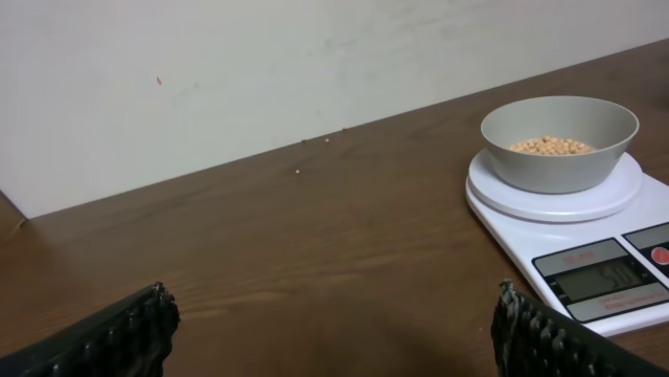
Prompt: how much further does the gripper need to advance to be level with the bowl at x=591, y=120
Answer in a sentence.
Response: The axial distance from the jaws to the bowl at x=591, y=120 is 24.4cm.

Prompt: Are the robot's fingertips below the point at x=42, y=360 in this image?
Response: No.

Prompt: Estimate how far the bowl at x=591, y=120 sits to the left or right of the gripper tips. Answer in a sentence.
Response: The lateral offset of the bowl at x=591, y=120 from the gripper fingertips is 24.1cm right.

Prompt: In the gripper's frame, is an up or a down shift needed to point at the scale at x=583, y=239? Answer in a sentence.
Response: In the gripper's frame, the vertical direction toward the scale at x=583, y=239 is down.

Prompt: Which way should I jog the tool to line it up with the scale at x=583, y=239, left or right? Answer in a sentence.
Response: To reach the scale at x=583, y=239, the hand has to go right.

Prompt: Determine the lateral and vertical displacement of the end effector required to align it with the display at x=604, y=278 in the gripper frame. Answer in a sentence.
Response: To line the gripper up with the display at x=604, y=278 in its own frame, it should move 18.9cm right and 8.8cm down.

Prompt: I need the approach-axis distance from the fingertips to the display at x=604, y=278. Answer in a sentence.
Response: The remaining forward travel before the fingers are even with the display at x=604, y=278 is 11.5cm.

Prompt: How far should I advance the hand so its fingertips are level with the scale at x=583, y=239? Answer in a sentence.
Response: The forward offset of the scale at x=583, y=239 from the gripper's fingertips along the tool axis is 14.9cm.

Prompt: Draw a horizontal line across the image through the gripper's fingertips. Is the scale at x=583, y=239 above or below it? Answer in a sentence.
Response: The scale at x=583, y=239 appears above the gripper's fingertips in the image.

